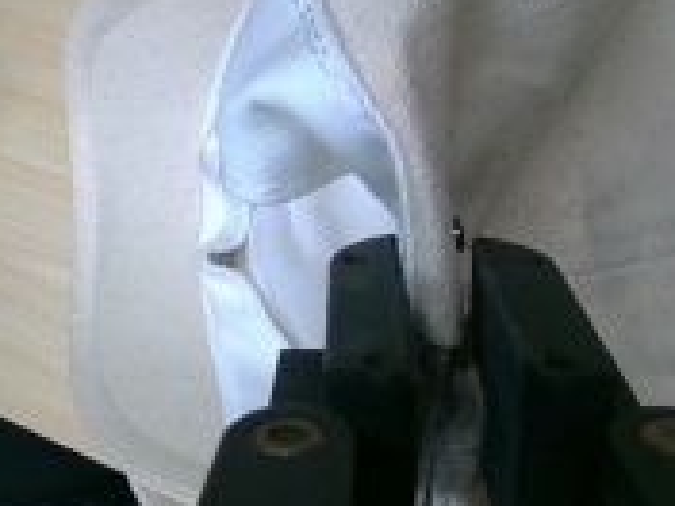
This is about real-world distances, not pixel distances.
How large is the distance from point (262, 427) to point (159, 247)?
21.8cm

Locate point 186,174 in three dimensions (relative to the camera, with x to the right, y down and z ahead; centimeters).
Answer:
(-5.0, -2.6, 27.9)

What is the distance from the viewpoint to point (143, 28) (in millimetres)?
278

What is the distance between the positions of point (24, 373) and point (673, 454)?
0.323m

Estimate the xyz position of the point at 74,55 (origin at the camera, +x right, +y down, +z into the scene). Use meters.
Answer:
(-0.089, -0.067, 0.286)

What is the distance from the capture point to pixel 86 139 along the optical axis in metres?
0.291

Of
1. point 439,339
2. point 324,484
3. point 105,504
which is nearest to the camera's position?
point 324,484

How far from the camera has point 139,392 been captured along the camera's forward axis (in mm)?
289

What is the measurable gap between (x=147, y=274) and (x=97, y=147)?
4.7cm

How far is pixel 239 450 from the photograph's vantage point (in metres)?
0.071

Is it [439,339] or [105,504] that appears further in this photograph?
[105,504]

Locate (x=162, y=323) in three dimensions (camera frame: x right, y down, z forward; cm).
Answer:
(-5.9, 2.4, 28.6)

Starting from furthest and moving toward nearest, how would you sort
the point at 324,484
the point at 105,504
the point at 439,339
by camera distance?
the point at 105,504
the point at 439,339
the point at 324,484

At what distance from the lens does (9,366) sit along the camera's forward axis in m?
0.351

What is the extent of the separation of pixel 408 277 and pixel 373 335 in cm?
1.9

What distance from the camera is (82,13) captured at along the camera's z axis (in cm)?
28.1

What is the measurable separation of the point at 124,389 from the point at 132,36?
0.120 m

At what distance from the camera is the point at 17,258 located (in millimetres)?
344

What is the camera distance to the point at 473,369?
9.9 cm

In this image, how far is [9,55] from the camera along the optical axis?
0.337 m

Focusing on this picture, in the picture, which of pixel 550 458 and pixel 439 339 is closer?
pixel 550 458

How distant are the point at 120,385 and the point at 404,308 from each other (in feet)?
0.721
